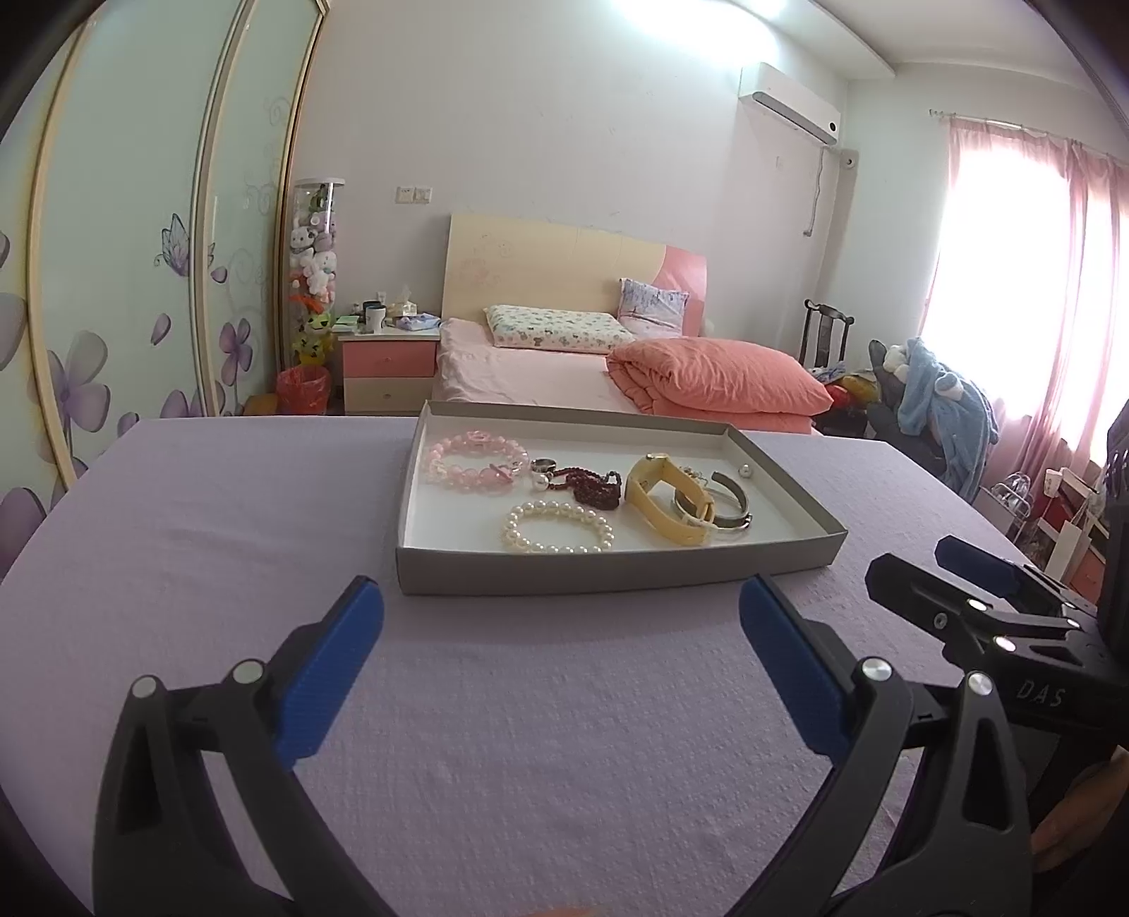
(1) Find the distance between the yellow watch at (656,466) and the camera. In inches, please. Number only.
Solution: 13.4
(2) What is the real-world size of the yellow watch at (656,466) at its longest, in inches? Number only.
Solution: 3.0
